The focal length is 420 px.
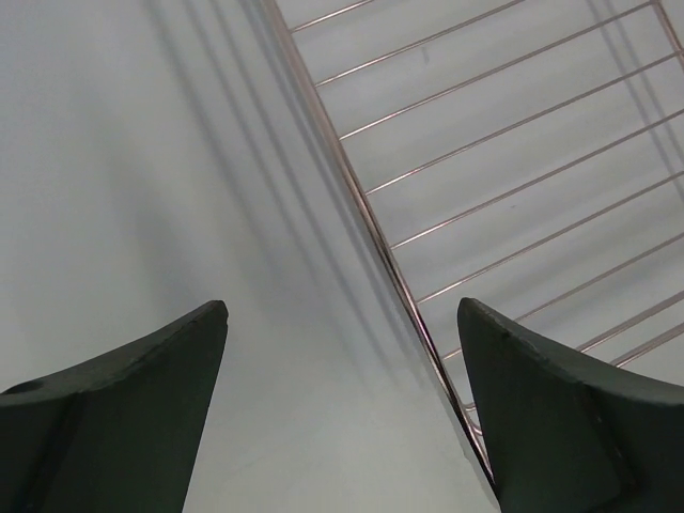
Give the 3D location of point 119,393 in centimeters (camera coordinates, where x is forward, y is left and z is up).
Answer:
(8.5, 4.6, -2.7)

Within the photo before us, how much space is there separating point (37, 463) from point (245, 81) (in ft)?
0.665

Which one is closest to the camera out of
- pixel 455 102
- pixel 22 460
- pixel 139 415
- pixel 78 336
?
pixel 22 460

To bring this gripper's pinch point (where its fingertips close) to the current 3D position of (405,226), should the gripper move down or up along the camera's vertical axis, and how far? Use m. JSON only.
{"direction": "up", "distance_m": 0.036}

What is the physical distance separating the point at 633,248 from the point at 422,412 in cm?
15.5

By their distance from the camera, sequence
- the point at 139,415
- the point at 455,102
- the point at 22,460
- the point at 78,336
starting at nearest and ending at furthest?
the point at 22,460 → the point at 139,415 → the point at 78,336 → the point at 455,102

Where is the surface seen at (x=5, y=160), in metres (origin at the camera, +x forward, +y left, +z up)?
(0.208, 0.171, 0.050)

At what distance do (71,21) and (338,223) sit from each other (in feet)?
0.570

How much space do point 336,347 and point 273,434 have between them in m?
0.055

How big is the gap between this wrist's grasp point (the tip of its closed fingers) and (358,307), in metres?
0.073

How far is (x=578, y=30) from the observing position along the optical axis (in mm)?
243

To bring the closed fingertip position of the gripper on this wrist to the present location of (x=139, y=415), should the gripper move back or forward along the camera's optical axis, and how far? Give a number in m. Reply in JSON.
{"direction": "back", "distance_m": 0.057}

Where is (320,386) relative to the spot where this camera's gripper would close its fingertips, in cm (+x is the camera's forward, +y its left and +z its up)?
(6.9, 1.2, -4.8)

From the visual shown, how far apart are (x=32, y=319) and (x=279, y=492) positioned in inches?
5.97

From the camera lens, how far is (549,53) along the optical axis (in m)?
0.241

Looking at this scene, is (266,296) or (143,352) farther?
(266,296)

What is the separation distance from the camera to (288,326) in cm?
21.8

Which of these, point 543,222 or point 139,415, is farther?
point 543,222

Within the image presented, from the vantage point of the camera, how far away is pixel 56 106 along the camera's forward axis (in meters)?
0.212

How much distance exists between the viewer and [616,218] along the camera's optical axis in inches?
9.46

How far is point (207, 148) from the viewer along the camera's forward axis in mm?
218

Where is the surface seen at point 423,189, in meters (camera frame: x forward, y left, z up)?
(0.229, -0.043, 0.039)

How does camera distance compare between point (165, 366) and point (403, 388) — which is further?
point (403, 388)

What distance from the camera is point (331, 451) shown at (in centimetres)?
21.7

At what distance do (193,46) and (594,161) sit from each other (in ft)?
0.765

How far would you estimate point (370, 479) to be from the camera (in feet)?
0.717

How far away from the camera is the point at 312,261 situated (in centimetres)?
22.0
